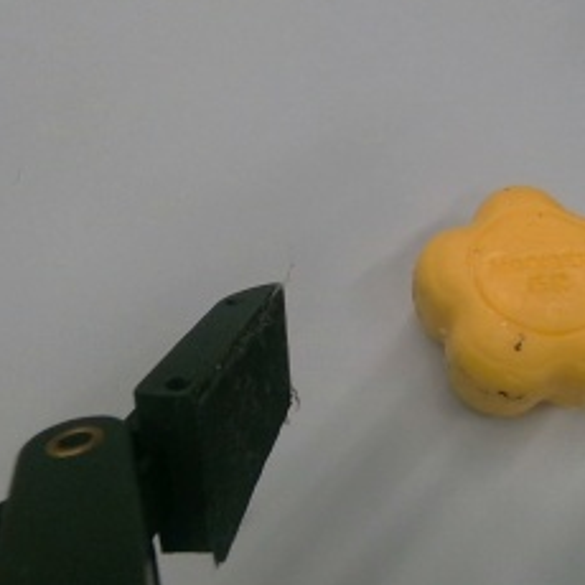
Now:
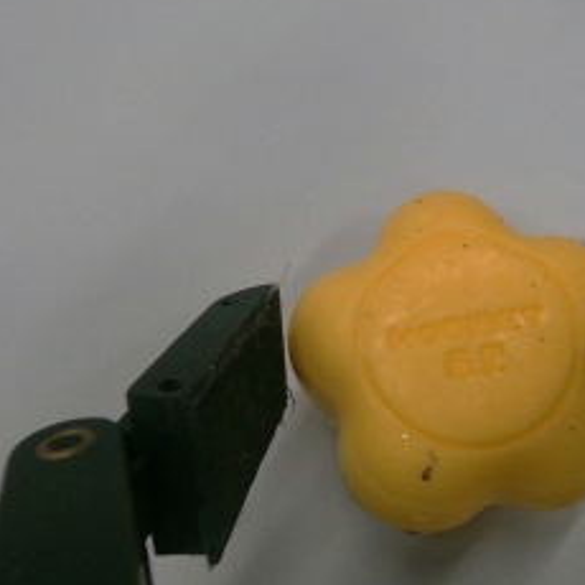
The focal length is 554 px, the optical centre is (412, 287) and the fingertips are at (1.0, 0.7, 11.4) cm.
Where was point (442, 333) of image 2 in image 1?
[526, 265]
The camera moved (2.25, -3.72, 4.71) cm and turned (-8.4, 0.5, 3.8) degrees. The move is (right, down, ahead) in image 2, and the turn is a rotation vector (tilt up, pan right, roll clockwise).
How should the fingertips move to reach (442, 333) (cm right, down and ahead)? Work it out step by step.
Same point in image 1: (526, 265)
Lens distortion: small
Without the rotation = (526, 265) rotated by (8.4, -0.5, -3.8) degrees = (518, 175)
Disparity in y = 175 - 333 = -158 px
Pixels from centre = 175 - 287 = -112 px
Depth = (focal length * move down - pixels from centre * move ahead) / disparity = (554 * (-3.72) - (-112) * 4.71) / (-158) = (-2060.88 - (-527.52)) / (-158) = -1533.36 / (-158) = 9.7 cm
Right of the camera = (x - centre x) * depth / focal length = (442 - 412) * 9.7 / 554 = 0.5 cm
Down from the camera = (y - centre y) * depth / focal length = (333 - 287) * 9.7 / 554 = 0.8 cm
Offset = (right, down, depth) - fingertips = (0.5, 0.8, 9.7) - (1.0, 0.7, 11.4) = (-0.5, 0.1, -1.7) cm
If I closed now, would that point be between the fingertips? yes
